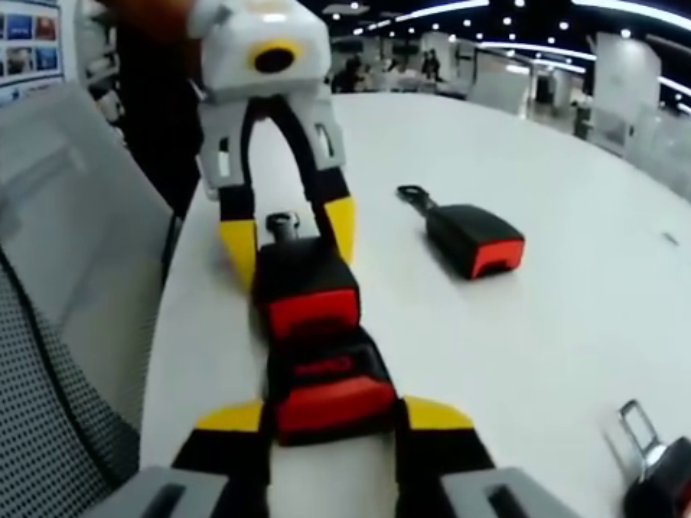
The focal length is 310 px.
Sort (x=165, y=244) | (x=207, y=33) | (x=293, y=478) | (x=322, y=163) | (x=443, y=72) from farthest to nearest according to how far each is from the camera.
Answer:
(x=443, y=72) → (x=165, y=244) → (x=322, y=163) → (x=207, y=33) → (x=293, y=478)

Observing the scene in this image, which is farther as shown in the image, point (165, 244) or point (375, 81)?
point (375, 81)

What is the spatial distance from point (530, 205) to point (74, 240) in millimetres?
427

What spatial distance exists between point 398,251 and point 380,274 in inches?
1.26

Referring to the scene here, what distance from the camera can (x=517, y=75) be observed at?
4321 millimetres

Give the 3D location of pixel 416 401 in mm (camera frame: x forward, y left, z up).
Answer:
(100, -26, -51)

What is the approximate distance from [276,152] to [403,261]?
35.5cm

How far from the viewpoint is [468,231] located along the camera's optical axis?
19.2cm

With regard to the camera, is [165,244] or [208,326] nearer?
[208,326]

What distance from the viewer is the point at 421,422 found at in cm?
8.5

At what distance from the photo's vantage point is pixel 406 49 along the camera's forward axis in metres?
4.764

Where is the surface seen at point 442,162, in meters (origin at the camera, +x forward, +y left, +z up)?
(0.418, -0.143, 0.142)

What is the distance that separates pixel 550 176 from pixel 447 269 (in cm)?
36.4

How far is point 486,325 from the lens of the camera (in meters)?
0.163

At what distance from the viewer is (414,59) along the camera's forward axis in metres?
4.800

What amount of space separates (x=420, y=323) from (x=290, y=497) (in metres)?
0.113

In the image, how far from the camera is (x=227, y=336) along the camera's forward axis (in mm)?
159

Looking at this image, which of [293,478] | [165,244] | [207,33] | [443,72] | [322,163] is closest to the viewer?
[293,478]

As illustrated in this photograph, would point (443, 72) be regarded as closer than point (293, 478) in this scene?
No

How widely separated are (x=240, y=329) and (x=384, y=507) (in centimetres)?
12.1

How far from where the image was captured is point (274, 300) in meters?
0.137

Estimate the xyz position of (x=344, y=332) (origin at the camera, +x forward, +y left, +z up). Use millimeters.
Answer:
(138, 0, -34)

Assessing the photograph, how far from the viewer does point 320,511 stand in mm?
85
